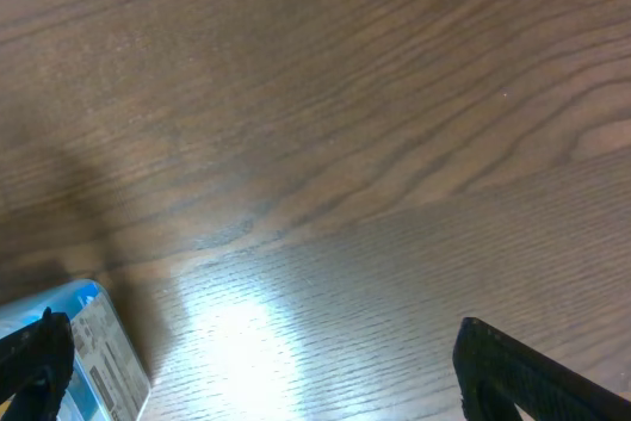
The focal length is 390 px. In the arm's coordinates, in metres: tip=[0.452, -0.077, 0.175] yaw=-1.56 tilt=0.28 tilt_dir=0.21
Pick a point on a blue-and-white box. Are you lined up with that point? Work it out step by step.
Blue-and-white box: at (87, 361)
Where the gripper would land: (278, 214)
Offset right in the picture ≈ -0.117 m
Offset up in the picture ≈ -0.086 m
Picture right, in the arm's axes = (cos(yaw), sin(yaw)) = (cos(-1.56), sin(-1.56)) = (0.011, -1.000)
Picture up, in the arm's axes = (-sin(yaw), cos(yaw)) = (1.000, 0.011)
Move = offset right * picture right + offset up * picture up = -0.117 * (0.011, -1.000) + (-0.086) * (1.000, 0.011) = (-0.087, 0.116) m
Target = tip + move = (0.452, -0.077) + (-0.087, 0.116) = (0.365, 0.039) m
Length of the move = sqrt((-0.087)^2 + 0.116^2) = 0.145 m
Lined up (within 0.02 m)? 0.145 >= 0.02, so no
